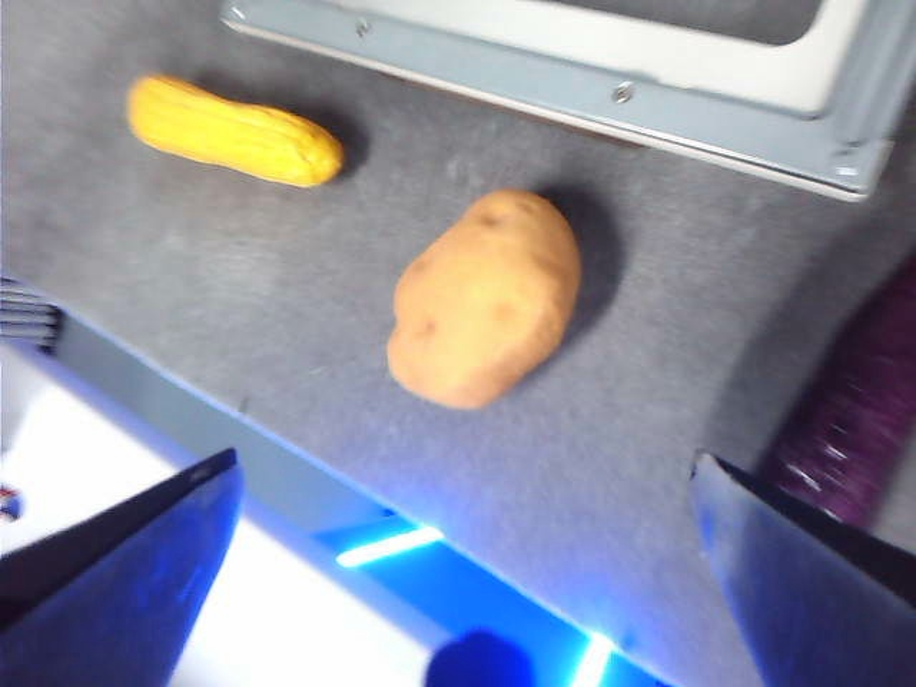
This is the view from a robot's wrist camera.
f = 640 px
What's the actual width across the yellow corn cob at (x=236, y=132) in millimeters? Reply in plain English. About 33 millimetres, judging by the image.
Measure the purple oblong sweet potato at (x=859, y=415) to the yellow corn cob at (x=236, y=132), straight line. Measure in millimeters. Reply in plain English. ~289 millimetres
